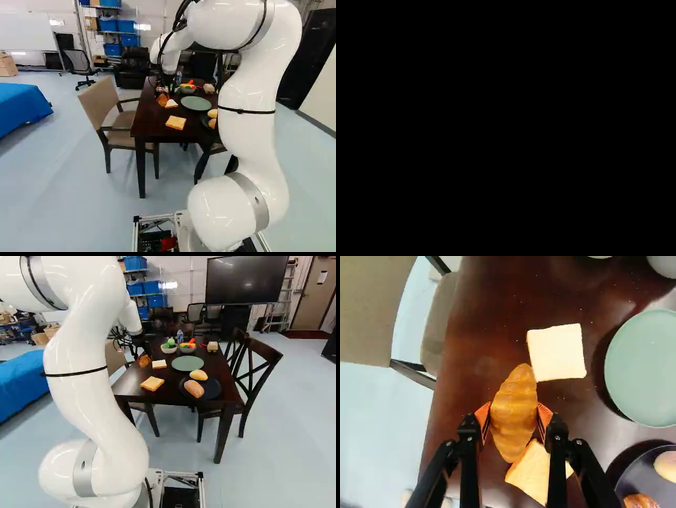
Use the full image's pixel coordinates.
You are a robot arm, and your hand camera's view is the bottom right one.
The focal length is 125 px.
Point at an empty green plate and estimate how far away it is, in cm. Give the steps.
Pixel: (644, 369)
Edge pixels: (639, 312), (639, 423)
Span in pixels = 423 − 312 = 111 px
Physical span ≈ 23.6 cm
Depth = focal length × physical span / span in pixels = 125 × 23.6 / 111 = 26.6 cm
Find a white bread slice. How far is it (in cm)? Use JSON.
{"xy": [557, 356], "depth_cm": 26.3}
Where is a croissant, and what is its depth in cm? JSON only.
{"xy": [514, 397], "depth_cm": 16.0}
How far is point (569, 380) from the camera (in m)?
0.281
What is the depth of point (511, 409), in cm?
15.6
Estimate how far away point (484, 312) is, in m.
0.281
